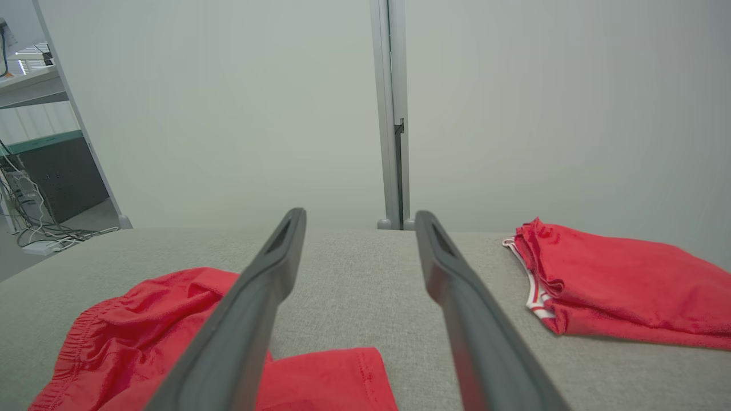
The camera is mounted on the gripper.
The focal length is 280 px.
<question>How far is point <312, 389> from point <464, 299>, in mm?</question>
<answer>149 mm.</answer>
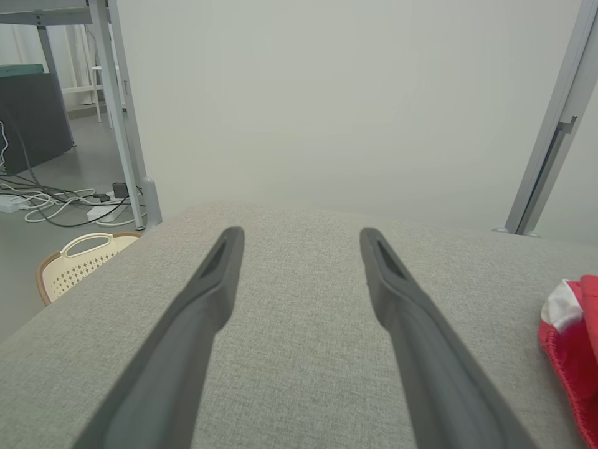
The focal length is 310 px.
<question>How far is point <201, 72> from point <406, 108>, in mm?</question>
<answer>500 mm.</answer>
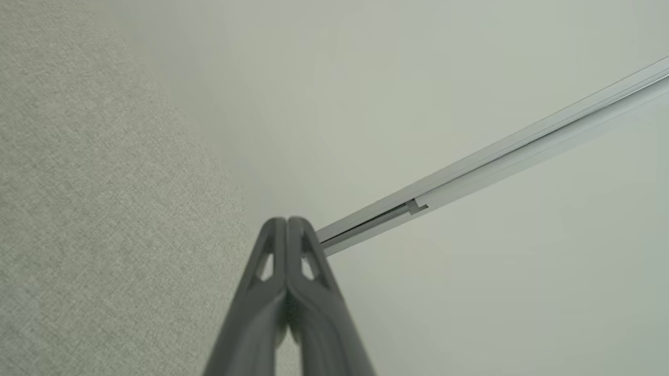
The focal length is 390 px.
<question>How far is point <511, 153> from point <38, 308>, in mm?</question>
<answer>726 mm.</answer>
